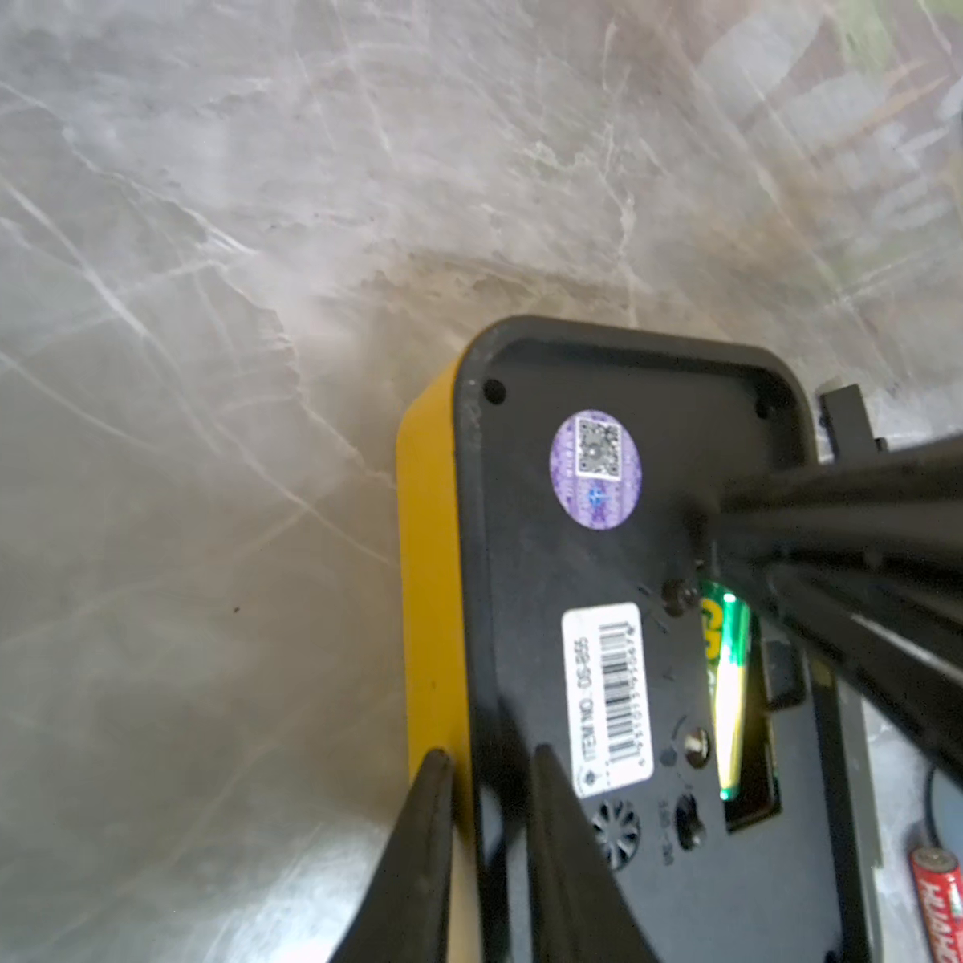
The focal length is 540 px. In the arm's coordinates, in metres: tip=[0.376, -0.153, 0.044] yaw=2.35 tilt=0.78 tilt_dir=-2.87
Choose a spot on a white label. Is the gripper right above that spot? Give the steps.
White label: at (607, 697)
Going straight down, the gripper lands at: (486, 782)
Error right in the picture ~ 0.025 m
Error up in the picture ~ 0.011 m
Picture right, in the arm's axes = (cos(yaw), sin(yaw)) = (cos(2.35), sin(2.35)) = (-0.703, 0.711)
Picture up, in the arm's axes = (-sin(yaw), cos(yaw)) = (-0.711, -0.703)
Move = error right * picture right + error up * picture up = 0.025 * (-0.703, 0.711) + 0.011 * (-0.711, -0.703) = (-0.025, 0.010) m
Target = tip + move = (0.376, -0.153) + (-0.025, 0.010) = (0.351, -0.143) m
Length of the move = sqrt((-0.025)**2 + 0.010**2) = 0.027 m
Lined up (within 0.02 m)? 0.027 >= 0.02, so no
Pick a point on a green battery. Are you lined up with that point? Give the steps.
Green battery: at (727, 684)
Going straight down, the gripper lands at: (486, 782)
Error right in the picture ~ 0.059 m
Error up in the picture ~ 0.011 m
Picture right, in the arm's axes = (cos(yaw), sin(yaw)) = (cos(2.35), sin(2.35)) = (-0.703, 0.711)
Picture up, in the arm's axes = (-sin(yaw), cos(yaw)) = (-0.711, -0.703)
Move = error right * picture right + error up * picture up = 0.059 * (-0.703, 0.711) + 0.011 * (-0.711, -0.703) = (-0.049, 0.034) m
Target = tip + move = (0.376, -0.153) + (-0.049, 0.034) = (0.327, -0.119) m
Length of the move = sqrt((-0.049)**2 + 0.034**2) = 0.060 m
Lined up (within 0.02 m)? 0.060 >= 0.02, so no
